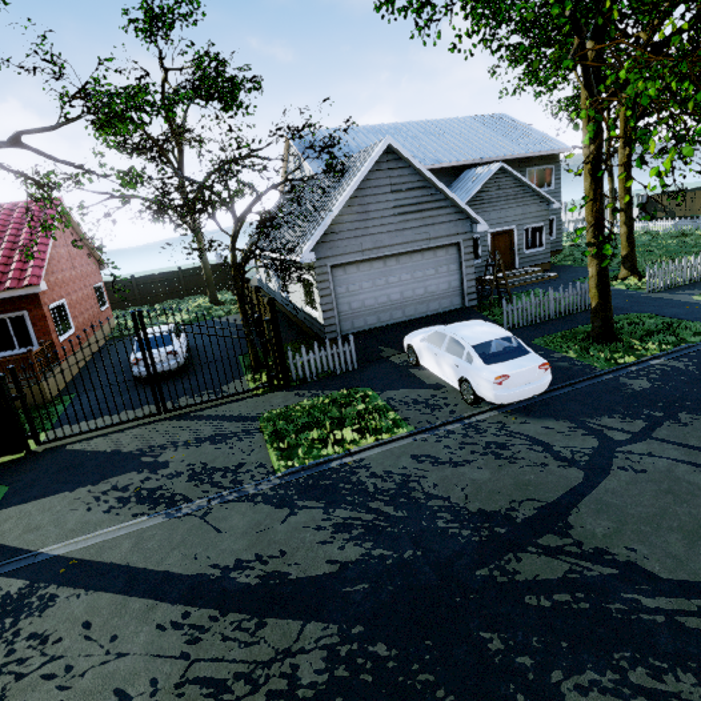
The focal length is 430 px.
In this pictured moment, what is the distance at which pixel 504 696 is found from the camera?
4.36m

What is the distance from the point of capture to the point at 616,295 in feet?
54.8

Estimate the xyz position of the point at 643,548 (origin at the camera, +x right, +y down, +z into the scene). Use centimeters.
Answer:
(374, 251, 572)

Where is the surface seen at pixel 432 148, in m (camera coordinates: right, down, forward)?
(4.59, -11.42, 23.30)

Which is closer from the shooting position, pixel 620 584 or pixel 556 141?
pixel 620 584

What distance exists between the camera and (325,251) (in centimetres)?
1371

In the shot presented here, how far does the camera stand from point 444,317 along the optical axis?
1522cm

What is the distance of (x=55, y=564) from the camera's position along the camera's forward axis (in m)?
6.99

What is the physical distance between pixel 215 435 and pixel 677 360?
11.5 meters

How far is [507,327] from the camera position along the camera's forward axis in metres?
14.6

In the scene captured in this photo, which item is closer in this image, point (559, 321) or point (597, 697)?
point (597, 697)

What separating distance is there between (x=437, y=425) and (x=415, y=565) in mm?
3804

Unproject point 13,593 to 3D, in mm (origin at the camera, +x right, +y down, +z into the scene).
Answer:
(-4982, 3566, 6498)

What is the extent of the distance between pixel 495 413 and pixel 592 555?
4.07m

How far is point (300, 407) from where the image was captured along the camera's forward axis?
36.3 feet

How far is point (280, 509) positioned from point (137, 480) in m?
3.45

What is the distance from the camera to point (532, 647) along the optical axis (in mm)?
4761

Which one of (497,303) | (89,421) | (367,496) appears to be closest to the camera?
(367,496)

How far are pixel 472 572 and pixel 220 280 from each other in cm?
3080

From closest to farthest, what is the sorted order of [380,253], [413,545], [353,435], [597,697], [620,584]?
[597,697], [620,584], [413,545], [353,435], [380,253]

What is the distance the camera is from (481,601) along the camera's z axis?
533cm

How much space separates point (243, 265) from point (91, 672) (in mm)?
9720

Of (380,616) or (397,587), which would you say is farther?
(397,587)
